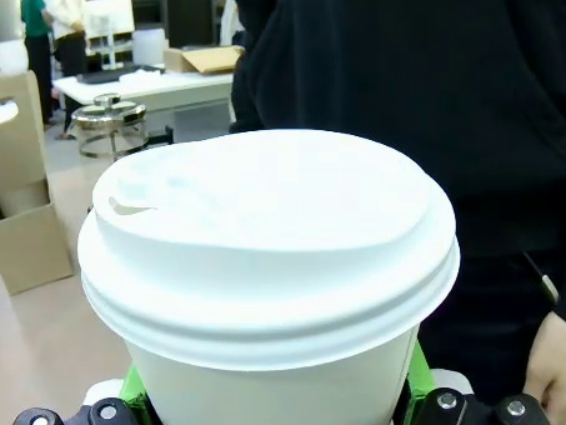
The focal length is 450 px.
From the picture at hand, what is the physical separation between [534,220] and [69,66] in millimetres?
4012

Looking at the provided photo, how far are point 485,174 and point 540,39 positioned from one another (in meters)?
0.103

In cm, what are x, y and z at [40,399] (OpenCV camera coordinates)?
(-20.2, 15.7, 32.3)

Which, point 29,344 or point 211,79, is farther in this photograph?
point 211,79

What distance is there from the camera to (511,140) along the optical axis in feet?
0.926

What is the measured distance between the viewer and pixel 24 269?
0.452m

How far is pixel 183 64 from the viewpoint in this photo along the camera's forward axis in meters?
1.734

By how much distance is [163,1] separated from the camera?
623.1cm

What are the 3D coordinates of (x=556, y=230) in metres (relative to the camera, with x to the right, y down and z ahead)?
(0.210, 0.013, 0.307)

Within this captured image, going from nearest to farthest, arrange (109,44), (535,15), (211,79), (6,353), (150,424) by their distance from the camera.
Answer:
(150,424), (535,15), (6,353), (211,79), (109,44)

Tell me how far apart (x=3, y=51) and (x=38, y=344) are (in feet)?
20.498

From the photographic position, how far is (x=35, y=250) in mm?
454

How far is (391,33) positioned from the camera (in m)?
0.288

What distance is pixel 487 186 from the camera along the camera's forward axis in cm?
29.6

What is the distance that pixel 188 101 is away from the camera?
1.585m

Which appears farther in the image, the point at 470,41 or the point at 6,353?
the point at 6,353

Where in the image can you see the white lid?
(265, 226)

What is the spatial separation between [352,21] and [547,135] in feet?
0.515
